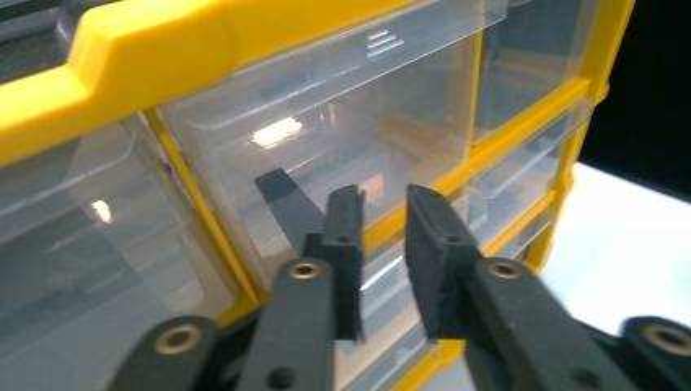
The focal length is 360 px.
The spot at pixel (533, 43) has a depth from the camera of 7.2 inches.
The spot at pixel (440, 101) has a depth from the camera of 5.9 inches.
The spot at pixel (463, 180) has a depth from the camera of 7.1 inches.
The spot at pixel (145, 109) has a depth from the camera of 3.0 inches.
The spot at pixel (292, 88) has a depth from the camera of 3.7 inches.
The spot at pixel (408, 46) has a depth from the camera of 4.4 inches.
